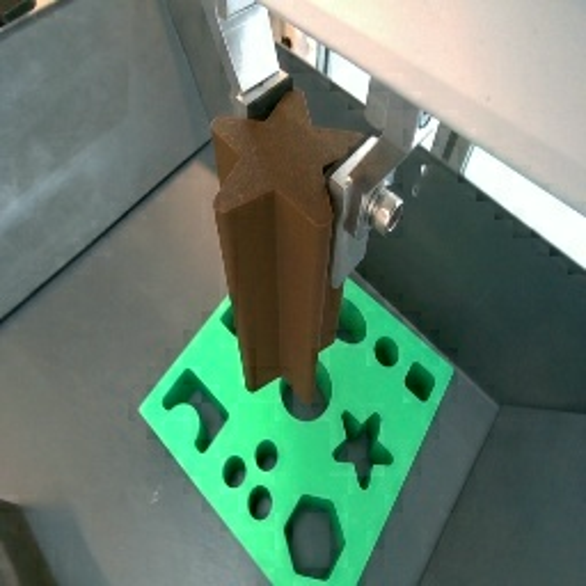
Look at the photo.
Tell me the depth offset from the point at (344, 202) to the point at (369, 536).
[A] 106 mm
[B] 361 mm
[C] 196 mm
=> [C]
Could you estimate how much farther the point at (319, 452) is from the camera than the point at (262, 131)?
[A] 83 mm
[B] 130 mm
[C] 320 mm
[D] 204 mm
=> [D]
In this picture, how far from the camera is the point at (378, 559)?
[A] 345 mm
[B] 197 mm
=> [A]
